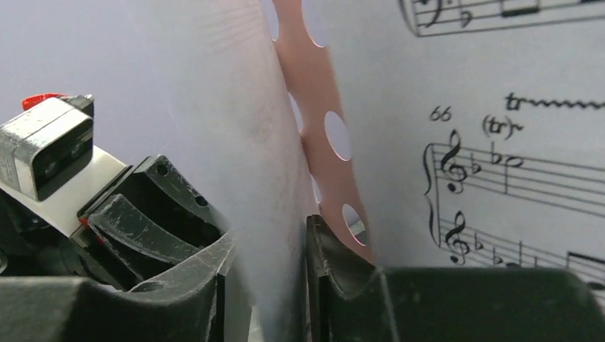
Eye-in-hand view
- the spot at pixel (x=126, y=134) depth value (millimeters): 679
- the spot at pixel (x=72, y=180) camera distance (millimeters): 211
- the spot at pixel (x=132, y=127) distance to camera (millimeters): 681
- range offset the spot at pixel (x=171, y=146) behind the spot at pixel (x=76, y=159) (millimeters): 521
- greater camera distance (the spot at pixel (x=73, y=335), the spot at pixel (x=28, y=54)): spot at pixel (x=28, y=54)
